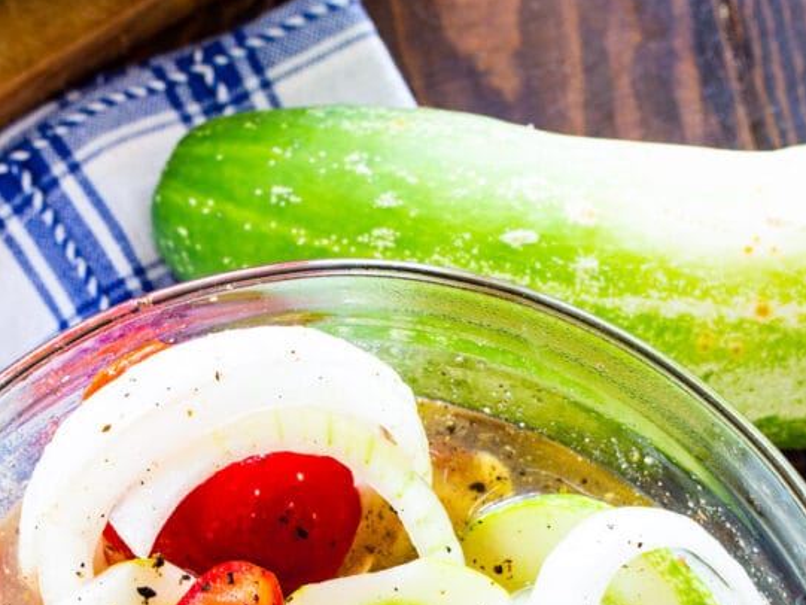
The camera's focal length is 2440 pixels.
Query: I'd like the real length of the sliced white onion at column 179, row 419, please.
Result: close to 6.2 centimetres
